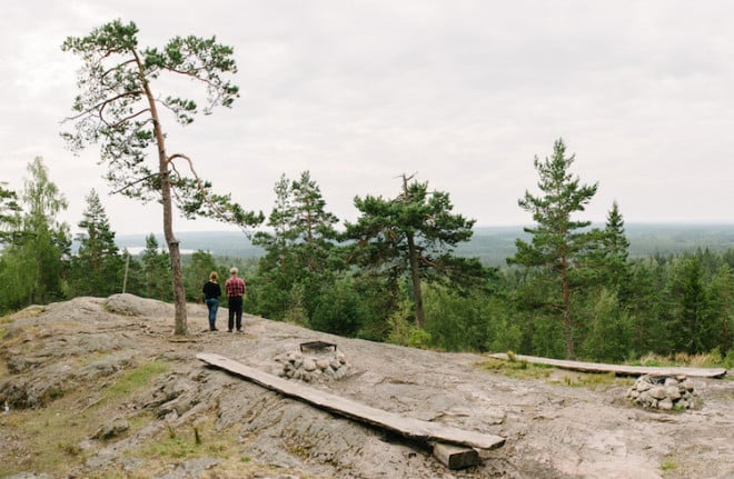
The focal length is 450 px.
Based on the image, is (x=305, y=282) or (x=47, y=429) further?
(x=305, y=282)

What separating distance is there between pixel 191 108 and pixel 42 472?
10.8 m

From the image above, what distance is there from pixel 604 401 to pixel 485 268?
1306 cm

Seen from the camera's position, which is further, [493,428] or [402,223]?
[402,223]

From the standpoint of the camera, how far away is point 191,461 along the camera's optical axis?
7.12 m

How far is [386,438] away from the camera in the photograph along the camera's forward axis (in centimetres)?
725

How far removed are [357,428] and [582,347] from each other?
4590 centimetres

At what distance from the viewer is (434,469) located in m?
6.48

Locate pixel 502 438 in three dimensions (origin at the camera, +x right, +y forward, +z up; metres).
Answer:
(2.01, 6.65, -2.96)

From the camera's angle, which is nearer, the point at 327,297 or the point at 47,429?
the point at 47,429

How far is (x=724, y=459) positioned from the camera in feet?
20.2

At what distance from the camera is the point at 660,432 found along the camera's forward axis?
732 cm

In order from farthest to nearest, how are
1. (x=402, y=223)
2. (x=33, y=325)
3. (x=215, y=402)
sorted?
1. (x=402, y=223)
2. (x=33, y=325)
3. (x=215, y=402)

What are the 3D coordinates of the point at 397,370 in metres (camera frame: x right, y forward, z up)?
(0.80, 11.68, -3.43)

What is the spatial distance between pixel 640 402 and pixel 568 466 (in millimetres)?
3784

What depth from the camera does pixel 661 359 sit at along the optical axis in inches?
598

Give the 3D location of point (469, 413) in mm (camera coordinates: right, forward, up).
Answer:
(1927, 8367, -3270)

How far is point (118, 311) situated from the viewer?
64.8 feet

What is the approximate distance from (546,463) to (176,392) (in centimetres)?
813

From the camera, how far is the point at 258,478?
6.39 meters

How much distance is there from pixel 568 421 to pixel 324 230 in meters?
26.2

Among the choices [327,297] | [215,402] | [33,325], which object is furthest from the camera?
[327,297]

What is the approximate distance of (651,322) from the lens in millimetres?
44250
